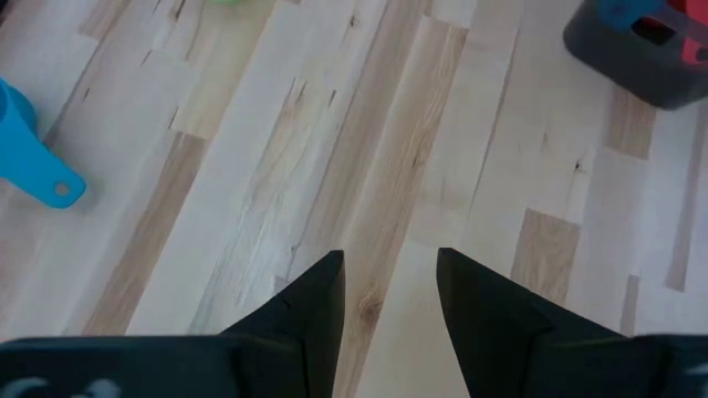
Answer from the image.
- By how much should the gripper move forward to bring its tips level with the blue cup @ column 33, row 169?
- 153 mm
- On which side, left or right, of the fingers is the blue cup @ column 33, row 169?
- Left
